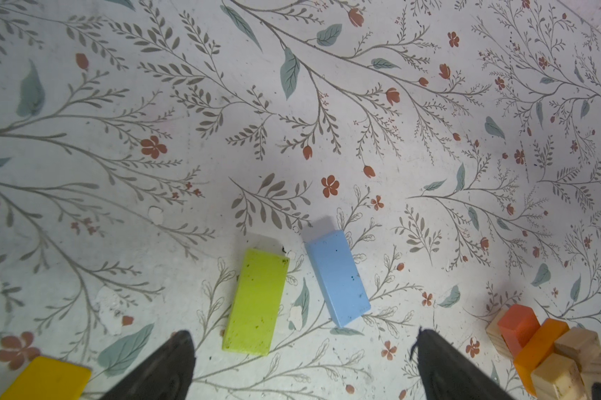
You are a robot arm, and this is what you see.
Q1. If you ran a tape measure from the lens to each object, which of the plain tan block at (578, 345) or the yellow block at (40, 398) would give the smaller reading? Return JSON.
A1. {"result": "the yellow block"}

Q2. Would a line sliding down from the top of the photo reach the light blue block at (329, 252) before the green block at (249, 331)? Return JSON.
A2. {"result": "yes"}

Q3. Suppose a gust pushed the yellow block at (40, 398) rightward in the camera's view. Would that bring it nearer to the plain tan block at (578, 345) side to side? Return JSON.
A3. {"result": "yes"}

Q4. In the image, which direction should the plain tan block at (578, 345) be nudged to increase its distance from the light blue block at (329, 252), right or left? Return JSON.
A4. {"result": "right"}

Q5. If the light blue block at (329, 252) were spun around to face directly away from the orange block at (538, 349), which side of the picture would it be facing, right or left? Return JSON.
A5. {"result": "left"}

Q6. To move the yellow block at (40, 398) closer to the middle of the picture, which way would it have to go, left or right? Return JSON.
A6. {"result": "right"}

